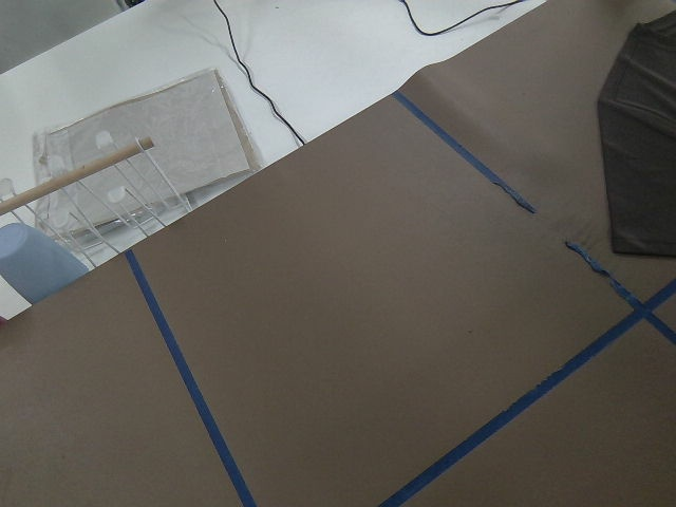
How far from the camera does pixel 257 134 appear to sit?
81.6 centimetres

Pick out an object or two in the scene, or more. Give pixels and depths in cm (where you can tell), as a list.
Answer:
- clear plastic tray (160, 148)
- blue cup (36, 264): 56.8 cm

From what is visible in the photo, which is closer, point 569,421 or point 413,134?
point 569,421

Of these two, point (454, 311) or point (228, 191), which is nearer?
point (454, 311)

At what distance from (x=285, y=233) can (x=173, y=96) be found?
464 mm

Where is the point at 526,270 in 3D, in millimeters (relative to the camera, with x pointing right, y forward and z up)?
(195, 509, -15)

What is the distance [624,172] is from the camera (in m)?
0.551

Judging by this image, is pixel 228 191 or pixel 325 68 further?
pixel 325 68

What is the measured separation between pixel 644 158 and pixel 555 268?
0.597 feet

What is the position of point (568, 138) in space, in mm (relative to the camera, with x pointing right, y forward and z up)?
(274, 585, 140)

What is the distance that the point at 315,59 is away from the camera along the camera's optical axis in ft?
2.918

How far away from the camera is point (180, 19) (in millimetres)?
1011

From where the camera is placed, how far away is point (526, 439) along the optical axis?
43.0 centimetres

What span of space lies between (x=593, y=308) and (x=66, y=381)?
1.800ft

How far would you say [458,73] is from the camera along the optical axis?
26.30 inches

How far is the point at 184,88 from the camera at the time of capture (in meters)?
0.891

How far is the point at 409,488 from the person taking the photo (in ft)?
1.396

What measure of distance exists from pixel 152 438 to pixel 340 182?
35.0 centimetres
